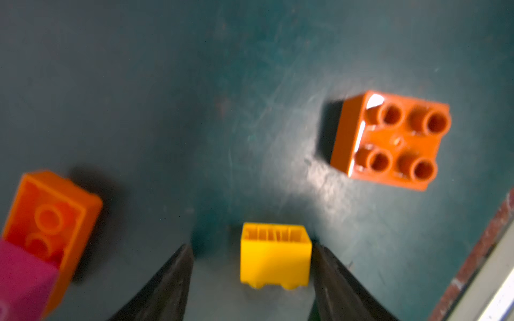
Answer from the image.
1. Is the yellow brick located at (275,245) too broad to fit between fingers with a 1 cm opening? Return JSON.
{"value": true}
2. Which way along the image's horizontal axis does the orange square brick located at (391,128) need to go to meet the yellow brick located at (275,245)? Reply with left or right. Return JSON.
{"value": "left"}
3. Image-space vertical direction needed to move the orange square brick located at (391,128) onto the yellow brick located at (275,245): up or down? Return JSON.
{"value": "down"}
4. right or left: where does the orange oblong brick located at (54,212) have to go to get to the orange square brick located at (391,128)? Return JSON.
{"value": "right"}
